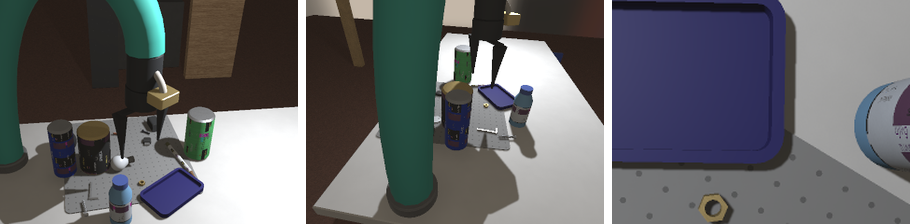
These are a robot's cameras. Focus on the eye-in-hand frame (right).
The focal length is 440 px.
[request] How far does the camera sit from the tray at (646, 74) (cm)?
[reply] Around 21.9 centimeters.
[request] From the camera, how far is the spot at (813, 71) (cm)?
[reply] About 23.9 centimeters.
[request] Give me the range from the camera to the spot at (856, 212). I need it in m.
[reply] I'd say 0.236 meters.
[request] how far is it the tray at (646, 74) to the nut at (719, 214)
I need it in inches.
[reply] Around 3.1 inches.
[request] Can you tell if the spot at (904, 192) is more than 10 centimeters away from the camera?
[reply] Yep
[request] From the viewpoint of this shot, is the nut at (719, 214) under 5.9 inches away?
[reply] Nope
